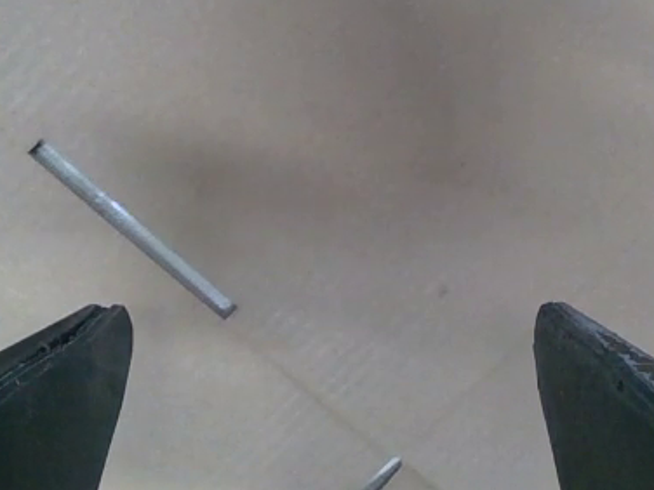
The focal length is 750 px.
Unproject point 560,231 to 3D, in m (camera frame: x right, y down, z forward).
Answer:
(0.060, -0.003, 0.188)

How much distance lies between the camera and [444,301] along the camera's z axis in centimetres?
19.1

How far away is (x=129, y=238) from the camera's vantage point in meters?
0.180

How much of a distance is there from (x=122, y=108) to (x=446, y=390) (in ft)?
0.354

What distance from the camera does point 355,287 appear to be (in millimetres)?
188

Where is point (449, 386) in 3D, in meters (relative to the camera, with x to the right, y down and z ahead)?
(0.033, 0.037, 0.199)

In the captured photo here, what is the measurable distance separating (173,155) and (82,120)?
0.021 meters

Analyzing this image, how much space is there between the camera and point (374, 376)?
196mm

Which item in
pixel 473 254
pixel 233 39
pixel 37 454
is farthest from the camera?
pixel 473 254

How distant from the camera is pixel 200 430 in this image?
0.646 feet

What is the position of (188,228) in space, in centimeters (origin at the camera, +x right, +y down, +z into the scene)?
(-3.3, -0.4, 18.0)

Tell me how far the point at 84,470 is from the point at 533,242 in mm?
116

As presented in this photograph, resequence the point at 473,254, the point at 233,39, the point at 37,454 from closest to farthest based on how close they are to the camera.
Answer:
the point at 37,454
the point at 233,39
the point at 473,254

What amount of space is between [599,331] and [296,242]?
0.081m

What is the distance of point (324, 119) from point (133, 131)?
4.4 cm

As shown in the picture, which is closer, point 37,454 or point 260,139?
point 37,454

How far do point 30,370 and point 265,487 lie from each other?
109mm

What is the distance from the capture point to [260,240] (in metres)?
0.183

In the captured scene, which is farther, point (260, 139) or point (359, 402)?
point (359, 402)

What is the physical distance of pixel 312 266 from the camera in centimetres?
18.6

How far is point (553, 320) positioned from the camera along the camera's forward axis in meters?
0.135

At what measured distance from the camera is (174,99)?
17.1 cm

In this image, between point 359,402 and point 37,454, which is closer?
point 37,454
